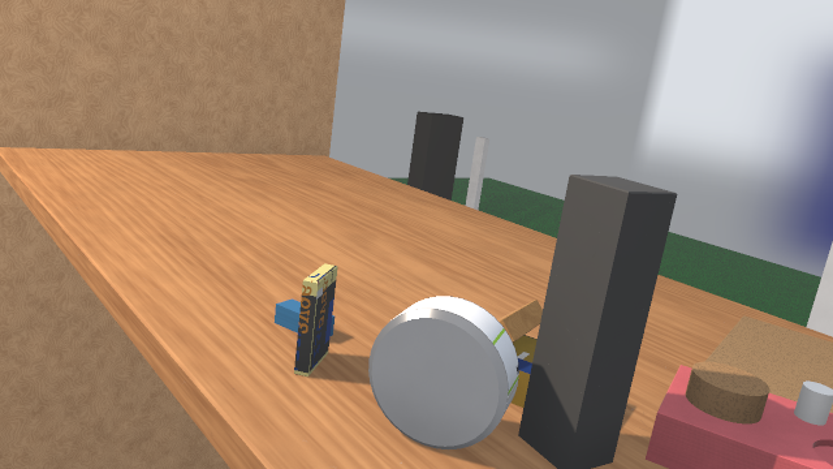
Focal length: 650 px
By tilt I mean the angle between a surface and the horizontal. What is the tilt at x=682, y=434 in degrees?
90
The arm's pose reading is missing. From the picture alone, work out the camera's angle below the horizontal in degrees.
14
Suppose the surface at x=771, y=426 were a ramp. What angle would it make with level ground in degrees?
0
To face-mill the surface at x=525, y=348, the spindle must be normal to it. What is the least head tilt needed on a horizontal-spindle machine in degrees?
90
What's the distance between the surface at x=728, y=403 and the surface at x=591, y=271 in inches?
5
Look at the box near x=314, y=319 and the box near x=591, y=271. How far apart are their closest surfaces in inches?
6
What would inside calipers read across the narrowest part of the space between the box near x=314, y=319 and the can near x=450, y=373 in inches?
2
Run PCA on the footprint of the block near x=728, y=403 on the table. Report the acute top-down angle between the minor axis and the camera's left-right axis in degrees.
61
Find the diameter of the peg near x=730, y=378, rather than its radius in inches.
2
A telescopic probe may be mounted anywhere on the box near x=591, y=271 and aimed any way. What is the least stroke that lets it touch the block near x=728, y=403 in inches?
1
